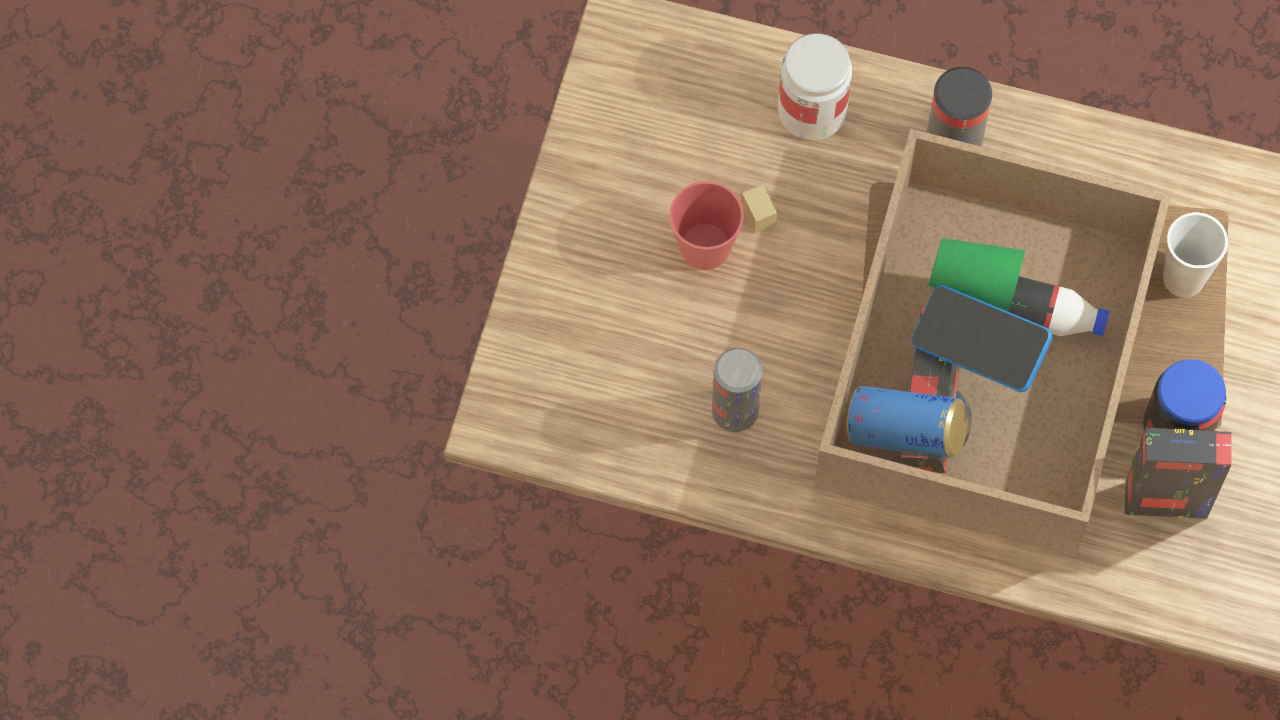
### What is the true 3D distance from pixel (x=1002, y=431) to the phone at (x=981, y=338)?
About 0.14 meters, straight-line.

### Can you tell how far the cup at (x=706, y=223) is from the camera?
That's 4.17 meters.

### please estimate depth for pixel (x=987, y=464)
4.06 meters.

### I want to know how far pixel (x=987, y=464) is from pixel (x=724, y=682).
roughly 0.78 meters

